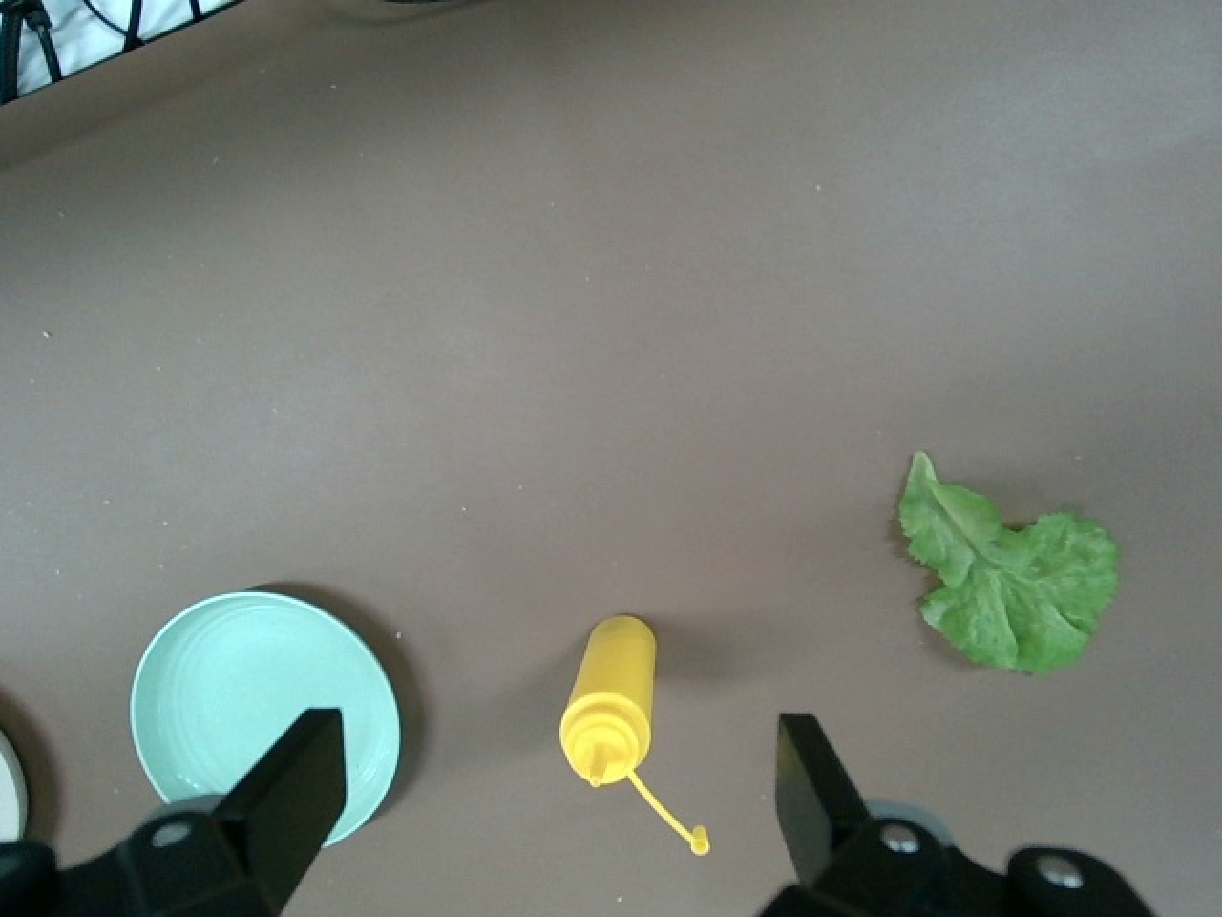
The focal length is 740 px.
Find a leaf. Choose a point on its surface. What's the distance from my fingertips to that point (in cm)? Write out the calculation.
Where the fingertips would meet: at (567, 730), depth ≈ 16.4 cm
Leaf: at (1024, 593), depth ≈ 48.3 cm
Forward = object depth - fingertip depth = 48.3 - 16.4 = 31.9 cm
Right of the fingertips ≈ 28.0 cm
Down from the fingertips ≈ 2.7 cm
Distance = √(forward² + right² + down²) = √(31.9² + 28.0² + 2.7²) = 42.5 cm
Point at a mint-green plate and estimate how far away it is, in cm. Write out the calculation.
Pixel: (226, 677)
Opposite edges: (136, 675), (398, 744)
Size in the image = √((398 - 136)² + (744 - 675)²) = 271 px
Real size ≈ 19.6 cm
Depth = focal length × real size / size in the image = 740 × 19.6 / 271 = 53.5 cm
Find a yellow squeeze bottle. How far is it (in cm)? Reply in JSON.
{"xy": [604, 725], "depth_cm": 37.2}
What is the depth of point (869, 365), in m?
0.483
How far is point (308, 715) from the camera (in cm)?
14.4
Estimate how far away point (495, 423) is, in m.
0.507
